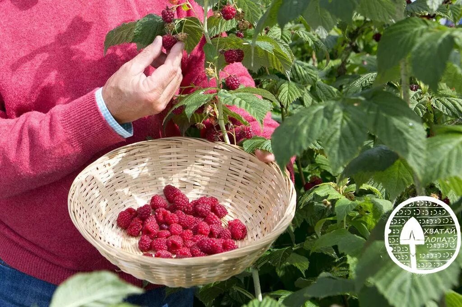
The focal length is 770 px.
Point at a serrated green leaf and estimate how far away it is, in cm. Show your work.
Location: (299, 133)
Edge pixels: (274, 155), (325, 107)
Apparent size = √((325 − 274)² + (155 − 107)²) = 70 px
Physical size ≈ 7.9 cm
Distance from the camera = focal length × physical size ÷ apparent size = 770 × 7.9 ÷ 70 = 86.9 cm
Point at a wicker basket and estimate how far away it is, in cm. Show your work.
Location: (192, 178)
Edge pixels: (68, 204), (293, 204)
Apparent size = 293 − 68 = 225 px
Physical size ≈ 36.9 cm
Distance from the camera = focal length × physical size ÷ apparent size = 770 × 36.9 ÷ 225 = 126.3 cm
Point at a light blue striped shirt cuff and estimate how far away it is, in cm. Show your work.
Location: (110, 119)
Edge pixels: (94, 92), (128, 137)
Apparent size = √((128 − 94)² + (137 − 92)²) = 56 px
Physical size ≈ 8.5 cm
Distance from the camera = focal length × physical size ÷ apparent size = 770 × 8.5 ÷ 56 = 116.9 cm
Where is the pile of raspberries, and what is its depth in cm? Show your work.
Location: (181, 226)
Edge pixels: (117, 220), (246, 232)
Apparent size = √((246 − 117)² + (232 − 220)²) = 130 px
Physical size ≈ 21.0 cm
Distance from the camera = focal length × physical size ÷ apparent size = 770 × 21.0 ÷ 130 = 124.4 cm
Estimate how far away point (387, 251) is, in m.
0.909
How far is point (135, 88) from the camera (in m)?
1.126
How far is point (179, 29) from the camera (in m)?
1.184
